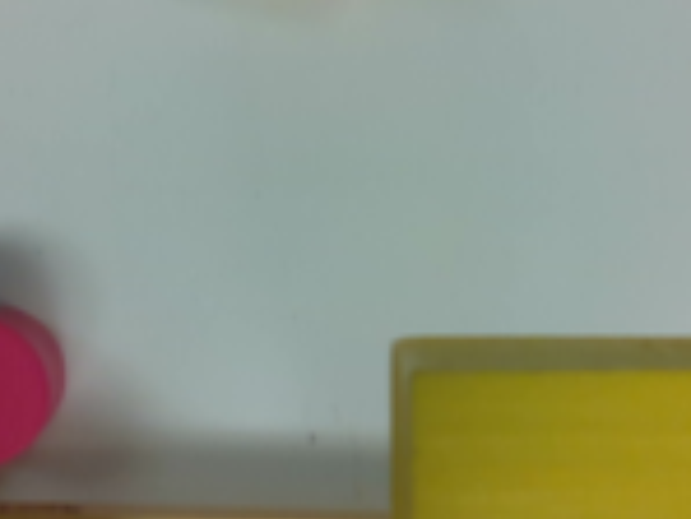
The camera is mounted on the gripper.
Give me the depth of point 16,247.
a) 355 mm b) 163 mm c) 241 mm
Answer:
a
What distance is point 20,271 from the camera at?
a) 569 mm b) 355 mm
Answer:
b
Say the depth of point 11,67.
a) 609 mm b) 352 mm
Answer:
b
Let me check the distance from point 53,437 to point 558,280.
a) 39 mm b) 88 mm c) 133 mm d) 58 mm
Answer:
c
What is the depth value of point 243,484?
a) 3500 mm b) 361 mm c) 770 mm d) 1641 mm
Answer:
b
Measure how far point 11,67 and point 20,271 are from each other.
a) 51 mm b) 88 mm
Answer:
a
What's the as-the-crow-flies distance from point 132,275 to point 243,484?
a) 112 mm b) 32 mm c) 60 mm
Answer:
c
